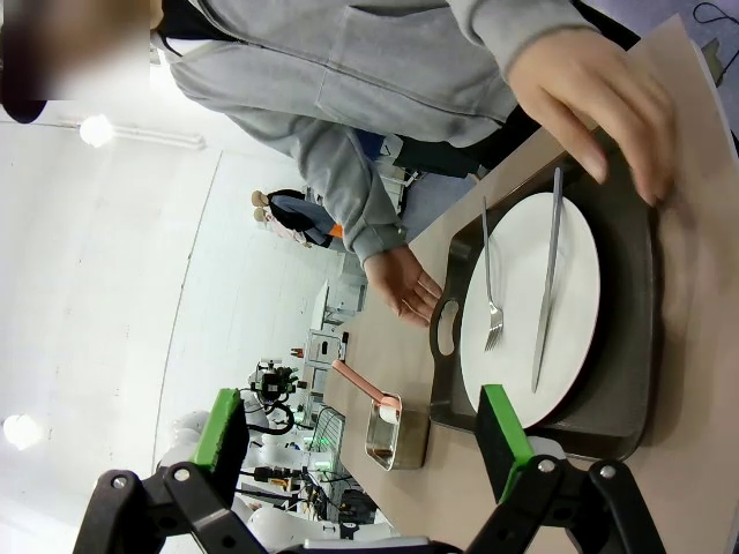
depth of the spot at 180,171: 15 ft
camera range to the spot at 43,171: 13 ft
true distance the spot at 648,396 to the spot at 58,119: 19 ft
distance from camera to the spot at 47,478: 12 ft
